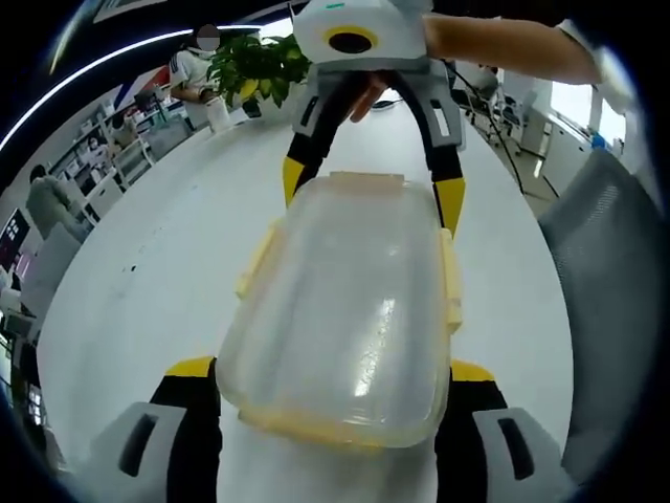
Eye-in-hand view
Could you estimate how far point (388, 247) is from the camera in m? -> About 0.111 m.
Report the point-to-point distance between point (273, 285) and point (479, 243). In m, please. -> Roughly 0.215 m in a straight line.
If I'm looking through this camera, how far away is point (420, 421) in m? -> Estimated at 0.062 m.
distance point (420, 421) and point (388, 247)
In m, please. -> approx 0.083 m
distance point (450, 199) and point (284, 122)
In m, please. -> Around 0.619 m.
Which is at less depth: point (284, 122) or point (273, 285)? -> Point (273, 285) is nearer.
how far behind point (263, 394), depth-wise, is point (450, 199) in m? -> Approximately 0.051 m.
